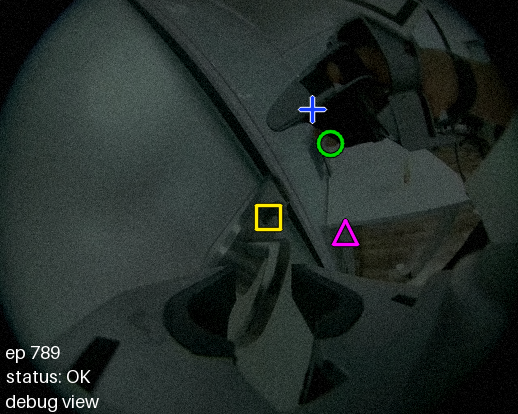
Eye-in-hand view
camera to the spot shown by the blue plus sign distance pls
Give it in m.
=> around 0.090 m
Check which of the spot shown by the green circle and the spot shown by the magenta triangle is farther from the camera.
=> the spot shown by the magenta triangle
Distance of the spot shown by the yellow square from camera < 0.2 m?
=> yes
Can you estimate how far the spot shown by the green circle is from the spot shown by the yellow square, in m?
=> around 0.121 m
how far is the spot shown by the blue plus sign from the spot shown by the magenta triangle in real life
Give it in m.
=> around 0.499 m
